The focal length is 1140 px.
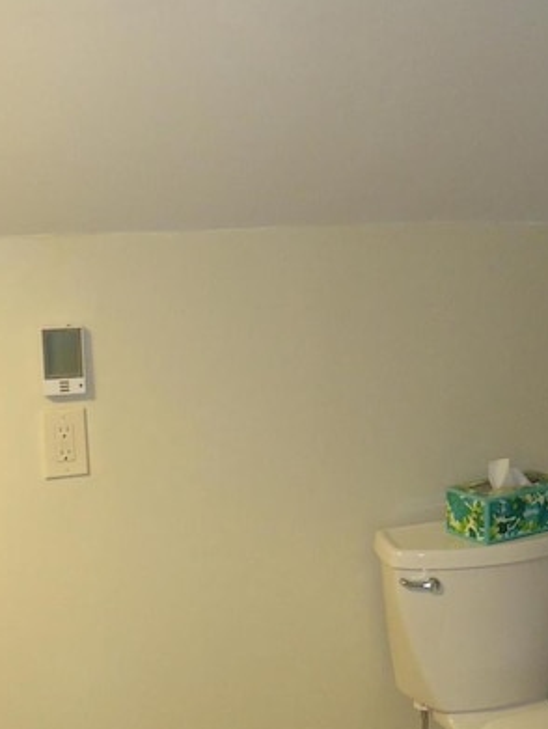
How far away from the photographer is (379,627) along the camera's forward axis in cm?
240

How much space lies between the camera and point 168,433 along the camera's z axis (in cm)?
220

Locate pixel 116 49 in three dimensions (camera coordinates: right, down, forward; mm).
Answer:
(-229, -457, 1705)

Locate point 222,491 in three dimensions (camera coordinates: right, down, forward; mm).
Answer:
(-101, 251, 2250)

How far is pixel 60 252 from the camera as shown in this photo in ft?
6.82

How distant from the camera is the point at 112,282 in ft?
6.95

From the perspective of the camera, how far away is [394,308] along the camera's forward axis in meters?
2.31

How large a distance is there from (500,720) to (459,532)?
1.23 feet

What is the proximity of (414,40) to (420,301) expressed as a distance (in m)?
0.64

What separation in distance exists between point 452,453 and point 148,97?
40.1 inches

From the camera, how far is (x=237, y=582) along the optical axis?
2289 millimetres

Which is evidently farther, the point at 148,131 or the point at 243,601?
the point at 243,601

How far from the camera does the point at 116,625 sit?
221cm

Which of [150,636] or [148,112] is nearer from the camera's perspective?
[148,112]

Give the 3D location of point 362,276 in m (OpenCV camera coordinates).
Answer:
(0.18, -0.17, 2.28)

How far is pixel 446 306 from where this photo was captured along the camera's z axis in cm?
235

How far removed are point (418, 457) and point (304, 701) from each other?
567 millimetres

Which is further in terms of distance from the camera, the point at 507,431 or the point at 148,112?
the point at 507,431

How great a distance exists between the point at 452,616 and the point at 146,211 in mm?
973

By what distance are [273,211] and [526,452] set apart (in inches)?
30.8

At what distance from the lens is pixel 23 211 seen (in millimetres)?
1998
